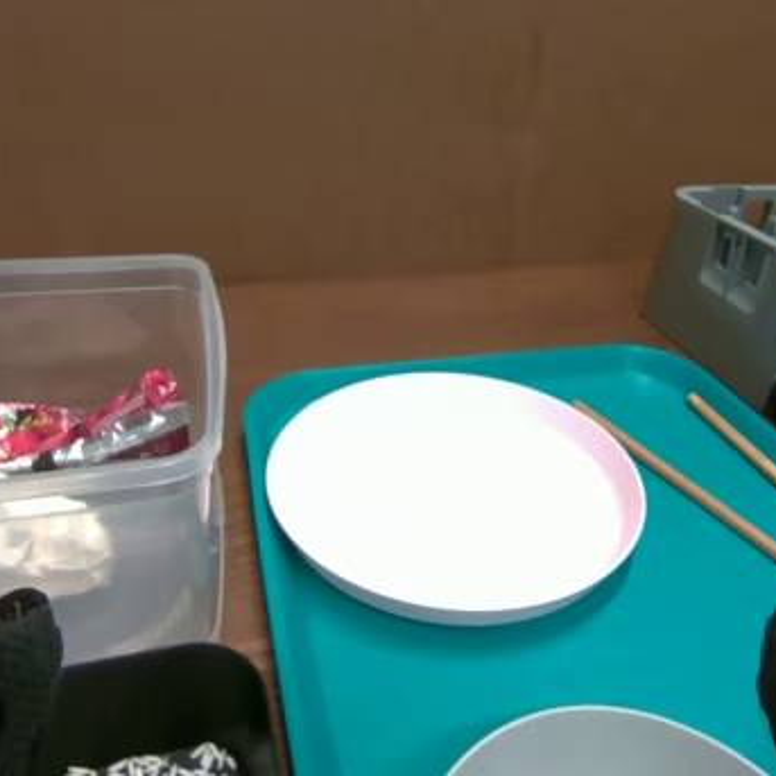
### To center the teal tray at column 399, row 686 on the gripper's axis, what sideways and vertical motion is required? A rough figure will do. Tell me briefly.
1 cm left and 16 cm down.

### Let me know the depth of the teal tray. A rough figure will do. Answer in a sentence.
The camera is 28 cm from the teal tray.

